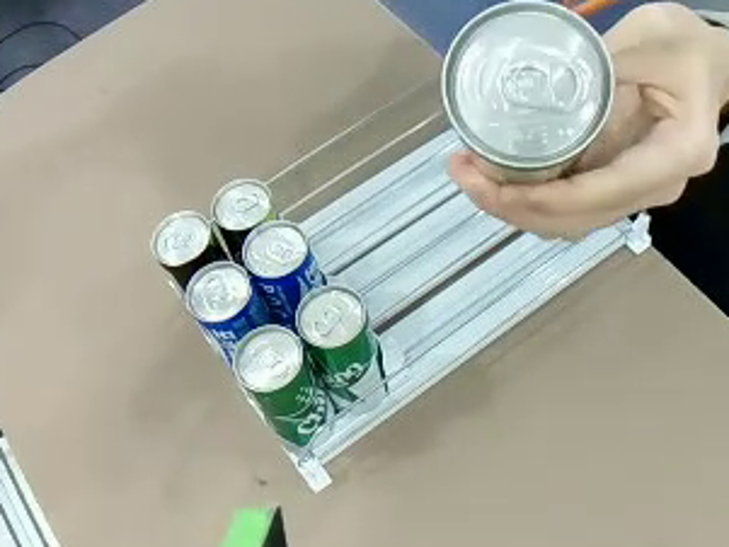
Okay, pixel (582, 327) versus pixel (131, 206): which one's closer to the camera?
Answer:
Pixel (582, 327).
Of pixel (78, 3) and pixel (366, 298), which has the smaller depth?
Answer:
Pixel (366, 298).
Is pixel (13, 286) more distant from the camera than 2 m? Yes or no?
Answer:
No.
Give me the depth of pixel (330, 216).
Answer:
About 0.842 m.
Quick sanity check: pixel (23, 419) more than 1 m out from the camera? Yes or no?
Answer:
No.
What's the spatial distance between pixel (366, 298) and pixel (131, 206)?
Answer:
About 0.287 m.
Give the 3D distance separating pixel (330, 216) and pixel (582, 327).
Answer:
About 0.264 m.
